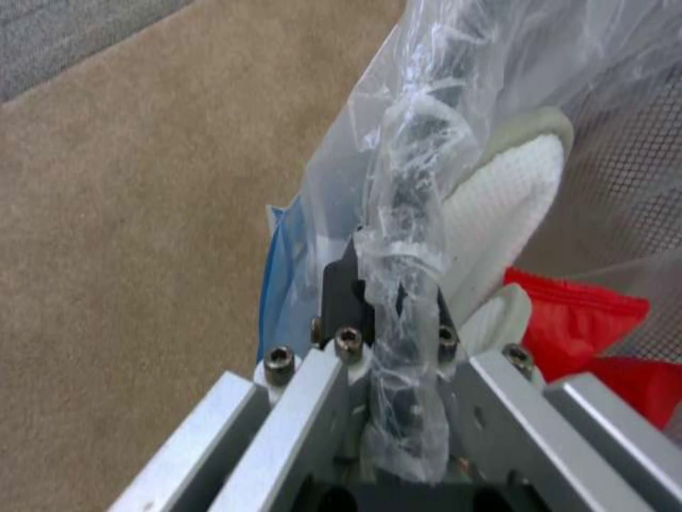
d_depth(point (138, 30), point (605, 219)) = 13.8 inches.
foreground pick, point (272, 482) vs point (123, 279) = Point (272, 482).
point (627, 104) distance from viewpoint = 6.8 inches.
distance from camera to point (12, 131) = 16.6 inches.
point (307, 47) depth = 26.6 inches.
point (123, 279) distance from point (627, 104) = 18.6 inches.
